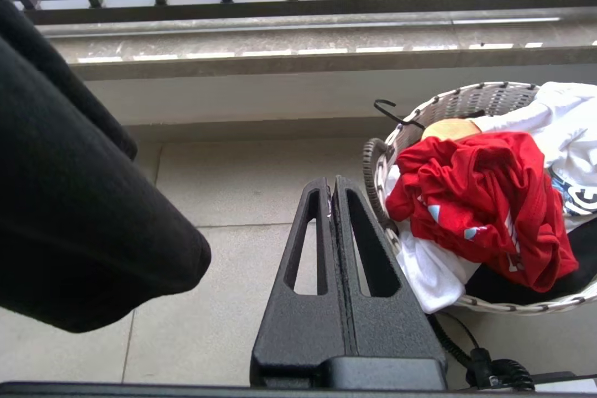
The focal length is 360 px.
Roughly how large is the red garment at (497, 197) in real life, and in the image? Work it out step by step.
Physical size ≈ 20.6 cm
Opposite edges: (402, 153), (564, 228)
Size in the image = √((564 - 402)² + (228 - 153)²) = 179 px
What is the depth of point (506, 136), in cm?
44.1
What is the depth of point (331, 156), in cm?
89.3
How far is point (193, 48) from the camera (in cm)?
69.9
